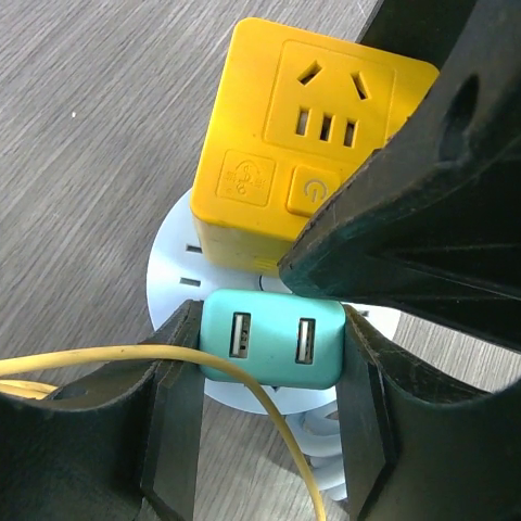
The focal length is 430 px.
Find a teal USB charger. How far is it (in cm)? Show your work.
Location: (284, 339)
Endpoints: (267, 384), (276, 293)
Apparent size = sqrt((276 - 267)^2 + (384 - 293)^2) = 91 px
Physical size: about 2.4 cm
Distance = focal length * physical size / apparent size = 430 * 2.4 / 91 = 11.3 cm
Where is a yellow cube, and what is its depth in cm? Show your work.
Location: (306, 103)
Endpoints: (282, 254), (338, 40)
Apparent size = sqrt((338 - 282)^2 + (254 - 40)^2) = 221 px
Physical size: about 6.0 cm
Distance = focal length * physical size / apparent size = 430 * 6.0 / 221 = 11.7 cm
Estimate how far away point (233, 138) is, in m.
0.107
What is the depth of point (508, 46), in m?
0.036
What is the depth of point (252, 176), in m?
0.106
